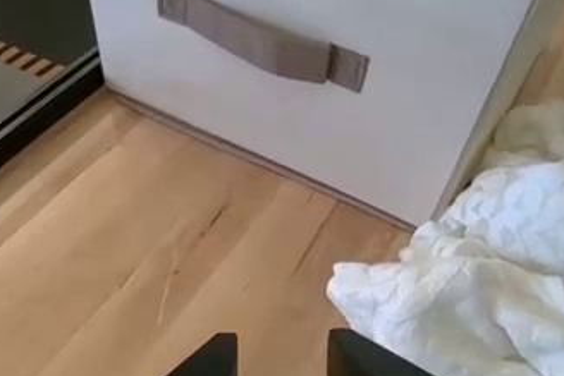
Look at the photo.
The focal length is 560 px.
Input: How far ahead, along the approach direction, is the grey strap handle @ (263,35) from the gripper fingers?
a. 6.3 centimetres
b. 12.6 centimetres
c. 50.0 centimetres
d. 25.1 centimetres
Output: d.
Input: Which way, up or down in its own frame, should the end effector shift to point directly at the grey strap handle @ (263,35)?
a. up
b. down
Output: a.
